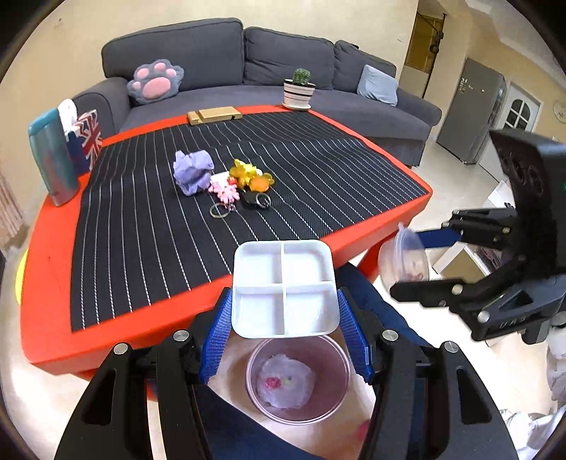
the divided tray near (283, 288) z-depth - 11.2 cm.
estimated 3D distance, the divided tray near (283, 288) to the bin near (331, 389) - 44.2 cm.
the surface at (352, 133) distance from lens - 50.5 cm.
the bin near (331, 389) range from camera - 40.4 cm.
lens-to-surface at (262, 108) distance - 55.3 cm.
the surface at (441, 192) z distance from camera - 141.1 cm.
camera distance the surface at (138, 203) minus the surface at (180, 343) - 16.6 cm.
farther object (the surface at (120, 331) | the surface at (258, 84)) - The surface at (258, 84).
